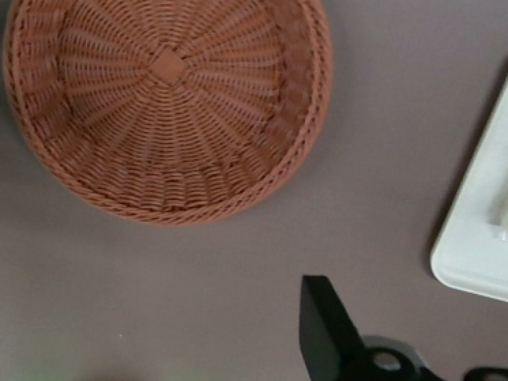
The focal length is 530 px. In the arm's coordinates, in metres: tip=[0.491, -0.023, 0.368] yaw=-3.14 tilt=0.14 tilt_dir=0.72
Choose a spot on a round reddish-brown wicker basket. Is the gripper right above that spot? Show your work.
Round reddish-brown wicker basket: at (168, 59)
Spot straight below the gripper: (214, 73)
Error right in the image ~ -0.044 m
Error up in the image ~ 0.013 m
Image right, in the arm's axes = (cos(yaw), sin(yaw)) = (cos(-3.14), sin(-3.14)) = (-1.000, -0.002)
Image up, in the arm's axes = (-sin(yaw), cos(yaw)) = (0.002, -1.000)
Move = error right * image right + error up * image up = -0.044 * (-1.000, -0.002) + 0.013 * (0.002, -1.000) = (0.044, -0.013) m
Target = tip + move = (0.491, -0.023) + (0.044, -0.013) = (0.535, -0.036) m
Distance to move = sqrt(0.044**2 + (-0.013)**2) = 0.046 m
Lined up (within 0.02 m)? 0.046 >= 0.02, so no
